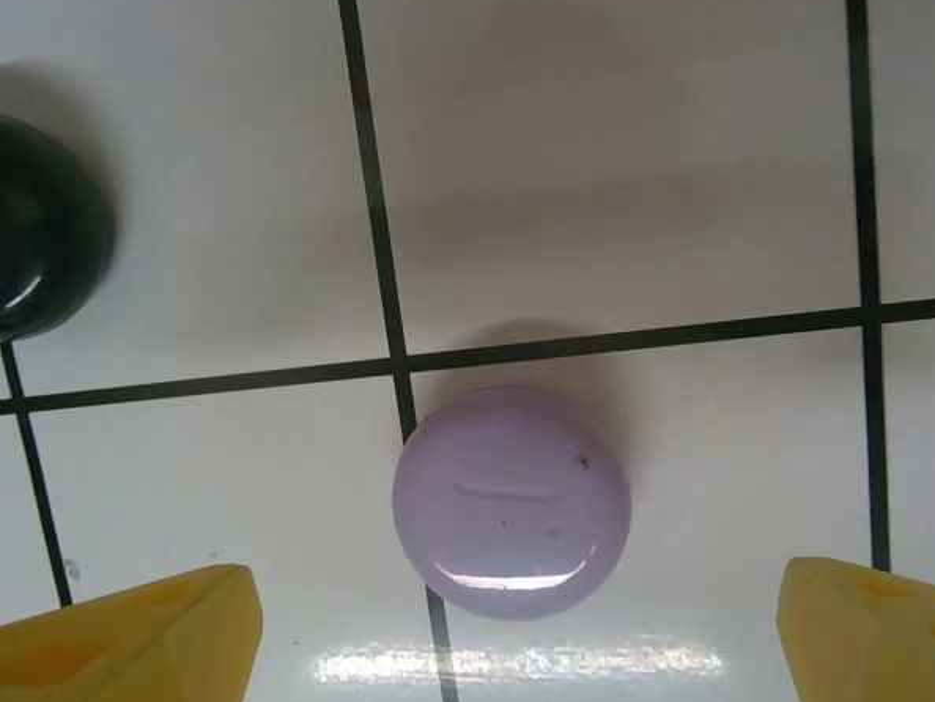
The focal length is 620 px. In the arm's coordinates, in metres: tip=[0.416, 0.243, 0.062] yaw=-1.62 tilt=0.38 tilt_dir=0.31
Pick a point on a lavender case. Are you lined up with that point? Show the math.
Lavender case: pixel (512, 504)
Going straight down, the gripper lands at: (537, 522)
Gap right in the image: about -0.005 m
Gap up in the image: about 0.004 m
Image right, in the arm's axes = (cos(yaw), sin(yaw)) = (cos(-1.62), sin(-1.62)) = (-0.049, -0.999)
Image up, in the arm's axes = (-sin(yaw), cos(yaw)) = (0.999, -0.049)
Move = gap right * image right + gap up * image up = -0.005 * (-0.049, -0.999) + 0.004 * (0.999, -0.049) = (0.004, 0.005) m
Target = tip + move = (0.416, 0.243) + (0.004, 0.005) = (0.420, 0.248) m
Length of the move = sqrt(0.004^2 + 0.005^2) = 0.006 m
Lined up (within 0.02 m)? 0.006 < 0.02, so yes
